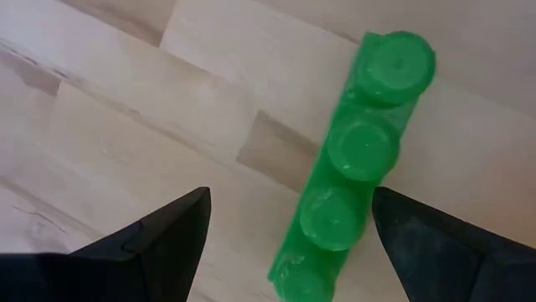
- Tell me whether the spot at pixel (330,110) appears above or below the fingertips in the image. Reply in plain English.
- In the image, the spot at pixel (330,110) is above the fingertips.
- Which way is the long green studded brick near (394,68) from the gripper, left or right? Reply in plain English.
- To grasp the long green studded brick near (394,68), the jaws have to slide right.
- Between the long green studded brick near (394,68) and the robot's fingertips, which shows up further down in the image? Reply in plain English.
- In the image, the robot's fingertips appear further down.
